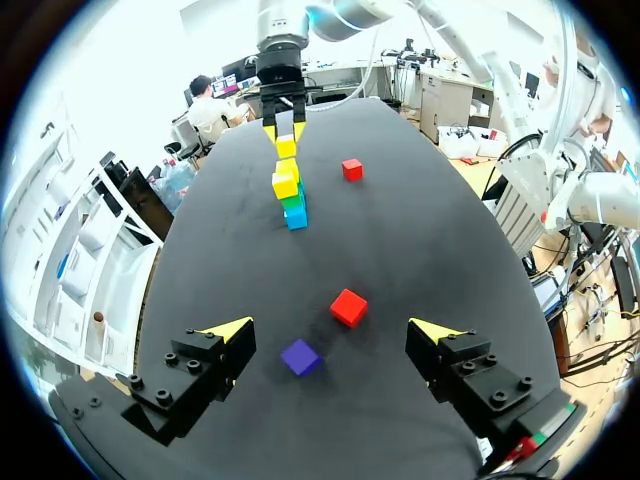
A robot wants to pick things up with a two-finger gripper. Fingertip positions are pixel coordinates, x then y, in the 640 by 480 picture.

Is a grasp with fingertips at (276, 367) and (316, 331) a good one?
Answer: Yes

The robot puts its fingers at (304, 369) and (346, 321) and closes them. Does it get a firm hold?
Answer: No

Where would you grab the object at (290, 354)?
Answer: [[289, 342], [321, 374]]

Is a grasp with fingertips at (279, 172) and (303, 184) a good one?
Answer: No

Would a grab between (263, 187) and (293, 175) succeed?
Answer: No

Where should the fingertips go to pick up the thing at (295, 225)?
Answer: [[272, 190], [306, 183]]

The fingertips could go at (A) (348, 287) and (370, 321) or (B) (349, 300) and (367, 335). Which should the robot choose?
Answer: A

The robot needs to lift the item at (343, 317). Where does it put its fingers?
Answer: [[331, 300], [368, 323]]

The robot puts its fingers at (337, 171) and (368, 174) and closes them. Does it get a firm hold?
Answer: Yes

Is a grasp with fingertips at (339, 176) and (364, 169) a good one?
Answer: Yes

